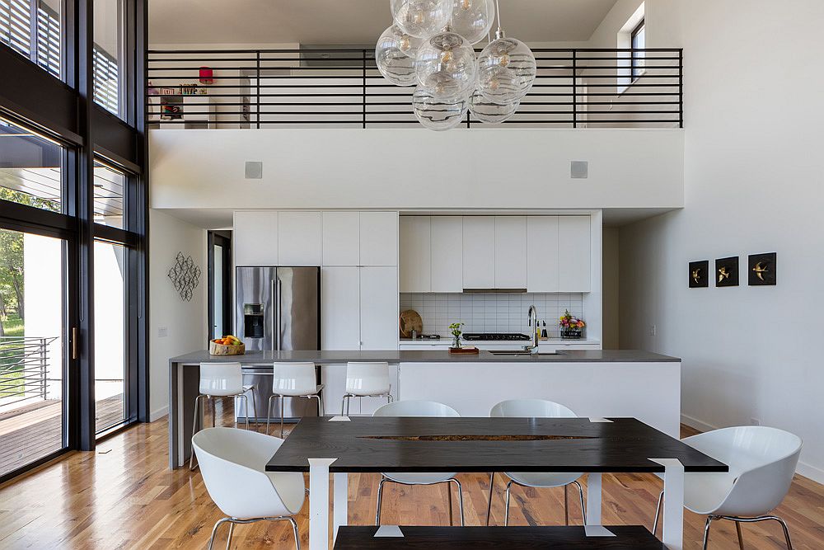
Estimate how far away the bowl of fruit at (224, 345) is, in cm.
459.4
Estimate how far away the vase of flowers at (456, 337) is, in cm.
516.8
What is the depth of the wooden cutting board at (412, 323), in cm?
685.5
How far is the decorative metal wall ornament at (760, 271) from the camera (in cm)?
455.9
